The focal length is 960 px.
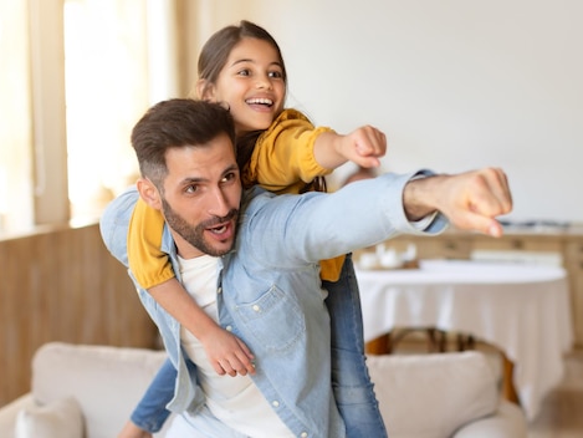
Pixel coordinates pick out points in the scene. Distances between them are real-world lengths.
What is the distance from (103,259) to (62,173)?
2.13ft

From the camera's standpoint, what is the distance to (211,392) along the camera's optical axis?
5.72 feet

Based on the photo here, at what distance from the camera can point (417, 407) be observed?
107 inches

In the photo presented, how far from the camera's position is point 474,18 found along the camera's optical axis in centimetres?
699

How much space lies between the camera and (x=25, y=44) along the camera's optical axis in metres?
4.69

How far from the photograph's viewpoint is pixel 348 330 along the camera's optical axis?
5.74 feet

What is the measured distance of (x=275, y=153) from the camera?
60.3 inches

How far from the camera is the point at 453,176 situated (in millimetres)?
1054

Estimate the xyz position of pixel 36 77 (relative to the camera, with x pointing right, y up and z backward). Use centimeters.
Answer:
(-129, 72, -485)

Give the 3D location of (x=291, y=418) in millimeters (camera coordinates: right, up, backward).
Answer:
(0, -335, -1607)

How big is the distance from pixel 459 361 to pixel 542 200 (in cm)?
437

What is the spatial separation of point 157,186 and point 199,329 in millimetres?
253

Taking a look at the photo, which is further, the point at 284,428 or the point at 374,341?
the point at 374,341

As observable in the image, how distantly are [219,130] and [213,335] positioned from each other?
34cm

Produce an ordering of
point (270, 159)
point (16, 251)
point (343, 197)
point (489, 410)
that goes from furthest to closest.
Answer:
point (16, 251), point (489, 410), point (270, 159), point (343, 197)

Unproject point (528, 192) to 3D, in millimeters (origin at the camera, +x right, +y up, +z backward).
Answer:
(1729, 195, -6973)

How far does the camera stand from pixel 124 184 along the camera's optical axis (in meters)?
5.89

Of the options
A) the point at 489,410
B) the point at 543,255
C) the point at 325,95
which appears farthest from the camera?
the point at 325,95

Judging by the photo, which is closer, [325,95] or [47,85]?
[47,85]

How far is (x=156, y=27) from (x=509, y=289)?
342 cm

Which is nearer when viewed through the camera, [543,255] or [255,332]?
[255,332]

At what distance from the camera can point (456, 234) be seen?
6.45 metres

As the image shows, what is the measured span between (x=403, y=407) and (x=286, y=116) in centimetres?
129
